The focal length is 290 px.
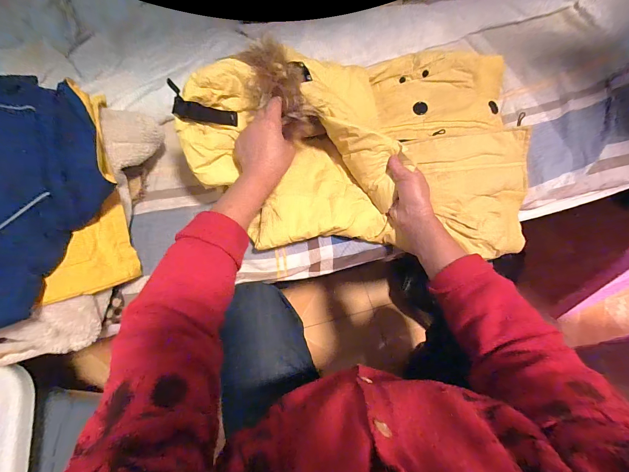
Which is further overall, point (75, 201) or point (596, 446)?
point (75, 201)

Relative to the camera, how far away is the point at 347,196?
1.575ft

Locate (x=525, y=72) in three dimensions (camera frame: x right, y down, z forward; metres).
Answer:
(0.477, -0.371, 0.650)

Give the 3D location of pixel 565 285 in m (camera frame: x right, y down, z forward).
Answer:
(0.675, 0.134, 0.772)

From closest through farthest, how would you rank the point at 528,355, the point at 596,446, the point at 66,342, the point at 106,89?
the point at 596,446, the point at 528,355, the point at 66,342, the point at 106,89

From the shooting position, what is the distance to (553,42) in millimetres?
676

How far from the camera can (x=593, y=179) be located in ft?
1.75

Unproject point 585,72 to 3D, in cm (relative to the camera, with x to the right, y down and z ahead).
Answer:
(57.3, -34.7, 60.9)

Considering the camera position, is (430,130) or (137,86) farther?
(137,86)

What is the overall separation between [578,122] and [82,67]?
1.05 m

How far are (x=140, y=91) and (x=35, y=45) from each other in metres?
0.32

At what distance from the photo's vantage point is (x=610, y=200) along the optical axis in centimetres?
61.6

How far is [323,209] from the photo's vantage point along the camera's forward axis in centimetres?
46.6

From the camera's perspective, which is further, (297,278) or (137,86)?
(137,86)

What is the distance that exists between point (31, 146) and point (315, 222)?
0.40 metres

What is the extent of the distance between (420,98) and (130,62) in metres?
0.66

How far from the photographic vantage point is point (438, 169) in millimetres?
506

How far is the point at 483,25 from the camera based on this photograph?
705mm

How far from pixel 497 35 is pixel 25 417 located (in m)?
1.20

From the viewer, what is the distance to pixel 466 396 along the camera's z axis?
0.26 metres

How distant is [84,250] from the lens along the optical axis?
1.279ft

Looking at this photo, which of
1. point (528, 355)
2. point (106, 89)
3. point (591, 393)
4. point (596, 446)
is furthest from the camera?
point (106, 89)

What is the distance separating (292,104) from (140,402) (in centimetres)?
38.3
